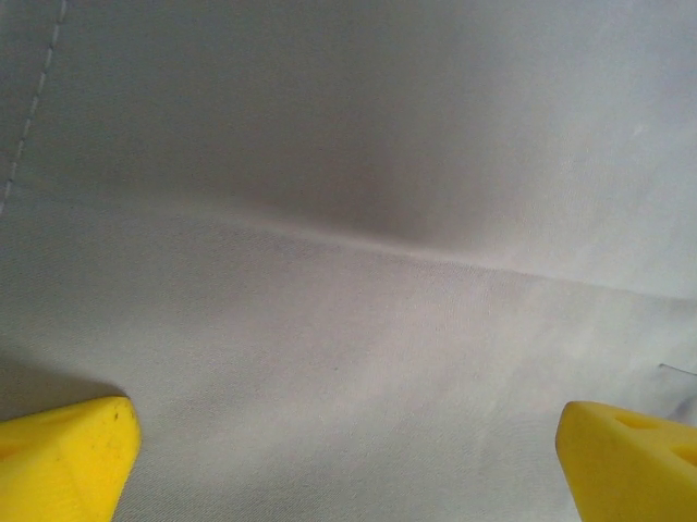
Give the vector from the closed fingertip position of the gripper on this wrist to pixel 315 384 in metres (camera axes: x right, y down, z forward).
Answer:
(-0.008, -0.001, 0.027)

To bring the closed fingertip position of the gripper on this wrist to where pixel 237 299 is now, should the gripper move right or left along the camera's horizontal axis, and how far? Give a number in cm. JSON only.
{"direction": "left", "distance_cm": 2.5}

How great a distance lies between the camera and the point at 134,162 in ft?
0.27

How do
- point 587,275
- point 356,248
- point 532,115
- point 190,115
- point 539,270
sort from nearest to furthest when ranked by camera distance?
point 190,115
point 356,248
point 532,115
point 539,270
point 587,275

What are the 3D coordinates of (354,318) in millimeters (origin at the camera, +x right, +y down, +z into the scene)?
(4, 15, 121)

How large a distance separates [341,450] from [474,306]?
65mm

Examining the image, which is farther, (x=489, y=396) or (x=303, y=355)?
(x=489, y=396)

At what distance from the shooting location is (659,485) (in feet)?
0.21

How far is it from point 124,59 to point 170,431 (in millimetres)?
80

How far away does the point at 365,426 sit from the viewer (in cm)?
13.6

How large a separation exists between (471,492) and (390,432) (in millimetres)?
71

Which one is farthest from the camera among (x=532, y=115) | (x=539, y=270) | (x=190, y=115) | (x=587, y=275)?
(x=587, y=275)

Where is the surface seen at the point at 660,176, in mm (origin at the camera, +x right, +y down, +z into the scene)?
(143, -39, 190)

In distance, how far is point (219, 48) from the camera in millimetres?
82

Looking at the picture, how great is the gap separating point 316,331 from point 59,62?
7.9 centimetres

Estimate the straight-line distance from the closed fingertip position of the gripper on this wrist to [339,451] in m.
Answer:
0.05

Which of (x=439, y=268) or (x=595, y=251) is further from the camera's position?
(x=595, y=251)

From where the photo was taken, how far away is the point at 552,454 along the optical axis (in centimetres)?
21.7

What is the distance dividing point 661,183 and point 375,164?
16.1cm

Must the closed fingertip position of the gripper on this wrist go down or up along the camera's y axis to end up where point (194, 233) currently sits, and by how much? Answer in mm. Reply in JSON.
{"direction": "up", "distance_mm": 41}

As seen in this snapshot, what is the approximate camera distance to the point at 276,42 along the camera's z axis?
88mm

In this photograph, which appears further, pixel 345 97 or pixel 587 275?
pixel 587 275

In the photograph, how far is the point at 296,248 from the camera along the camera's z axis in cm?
10.4

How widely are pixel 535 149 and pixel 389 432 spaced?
0.11 meters

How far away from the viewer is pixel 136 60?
0.08m

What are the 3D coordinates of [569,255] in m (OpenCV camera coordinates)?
(0.090, -0.004, 0.169)

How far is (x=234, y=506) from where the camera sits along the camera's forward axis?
118 mm
